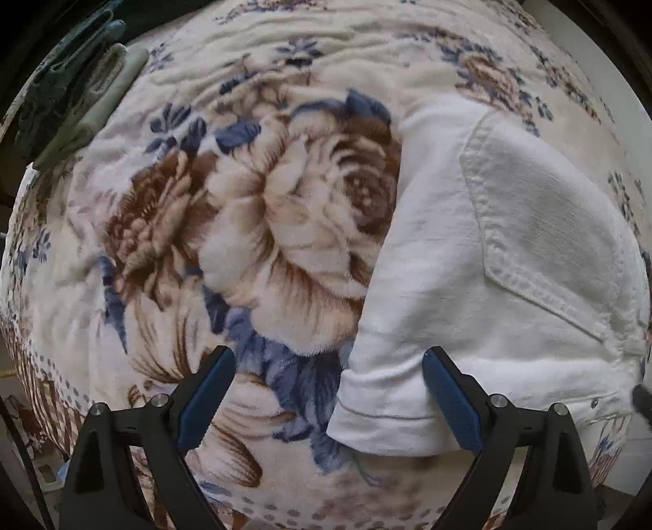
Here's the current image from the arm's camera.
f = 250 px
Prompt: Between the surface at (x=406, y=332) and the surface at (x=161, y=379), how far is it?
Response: Around 18.3 cm.

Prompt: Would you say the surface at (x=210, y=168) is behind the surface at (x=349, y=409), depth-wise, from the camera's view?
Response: yep

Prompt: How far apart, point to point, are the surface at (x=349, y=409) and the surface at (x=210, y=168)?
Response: Somewhere around 21.4 cm.

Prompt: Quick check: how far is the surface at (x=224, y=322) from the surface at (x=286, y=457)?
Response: ~11.1 cm

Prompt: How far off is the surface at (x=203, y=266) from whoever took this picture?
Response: 17.8 cm.

